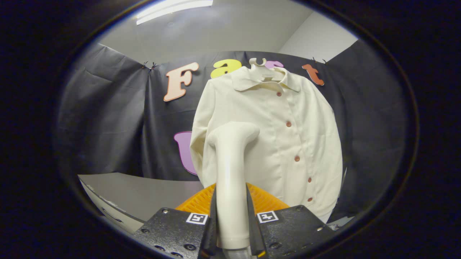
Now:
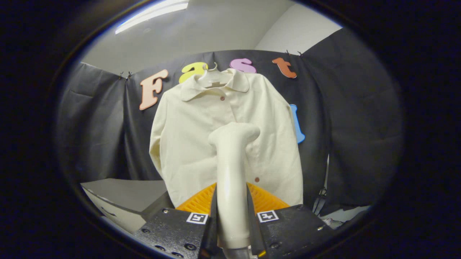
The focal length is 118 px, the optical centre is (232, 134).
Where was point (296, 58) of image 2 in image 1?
[322, 66]
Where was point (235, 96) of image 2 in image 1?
[289, 93]
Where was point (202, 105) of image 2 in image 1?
[259, 98]
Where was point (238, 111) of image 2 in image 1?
[294, 109]
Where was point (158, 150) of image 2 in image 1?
[202, 143]
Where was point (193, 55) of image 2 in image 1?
[224, 52]
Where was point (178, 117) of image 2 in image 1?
[231, 106]
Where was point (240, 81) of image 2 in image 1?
[292, 80]
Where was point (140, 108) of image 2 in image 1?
[164, 99]
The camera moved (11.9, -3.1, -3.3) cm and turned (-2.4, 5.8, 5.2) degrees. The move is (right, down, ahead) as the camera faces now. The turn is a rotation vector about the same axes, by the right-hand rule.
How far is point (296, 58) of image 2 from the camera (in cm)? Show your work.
In image 1: (322, 66)
Lens distortion: too large to triangulate
Estimated depth ≈ 80.8 cm
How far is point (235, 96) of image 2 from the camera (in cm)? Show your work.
In image 1: (289, 93)
Lens distortion: too large to triangulate
Estimated depth ≈ 34.6 cm
